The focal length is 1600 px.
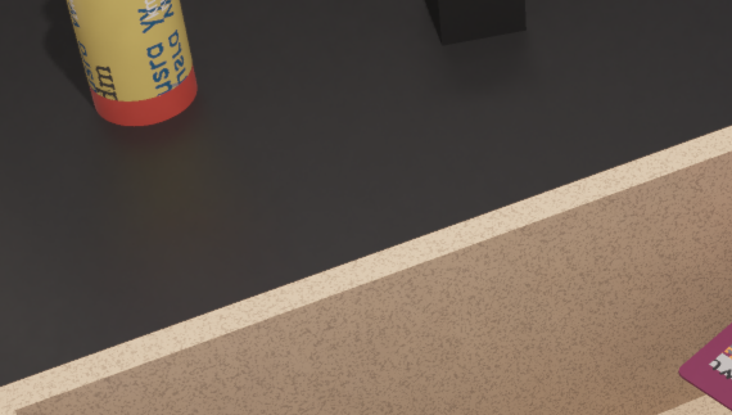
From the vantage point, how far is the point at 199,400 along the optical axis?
19.73 inches

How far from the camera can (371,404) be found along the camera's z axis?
534 mm

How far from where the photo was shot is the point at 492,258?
51.6 cm

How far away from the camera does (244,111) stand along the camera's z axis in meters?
0.778

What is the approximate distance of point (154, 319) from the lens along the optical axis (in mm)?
673

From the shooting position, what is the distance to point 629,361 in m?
0.575

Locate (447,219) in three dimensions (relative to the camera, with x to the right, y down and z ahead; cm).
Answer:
(3.6, 0.5, 70.3)

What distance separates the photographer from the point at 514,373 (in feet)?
1.816

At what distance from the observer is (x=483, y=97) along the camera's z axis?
76.8cm

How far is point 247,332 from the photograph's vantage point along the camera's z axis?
0.492 metres
